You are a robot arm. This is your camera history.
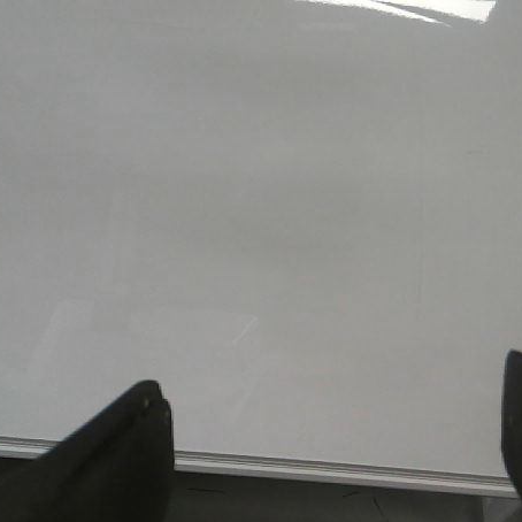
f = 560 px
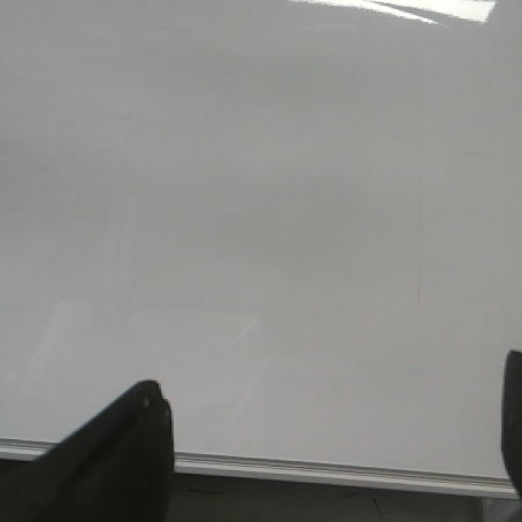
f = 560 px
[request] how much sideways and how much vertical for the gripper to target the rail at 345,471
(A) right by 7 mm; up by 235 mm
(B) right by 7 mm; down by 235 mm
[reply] (B) right by 7 mm; down by 235 mm
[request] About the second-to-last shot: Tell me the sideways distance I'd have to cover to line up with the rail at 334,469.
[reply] left by 2 mm
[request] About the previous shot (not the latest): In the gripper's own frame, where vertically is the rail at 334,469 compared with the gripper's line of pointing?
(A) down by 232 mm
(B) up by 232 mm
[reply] (A) down by 232 mm
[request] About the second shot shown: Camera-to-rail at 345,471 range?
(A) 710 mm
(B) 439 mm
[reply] (B) 439 mm
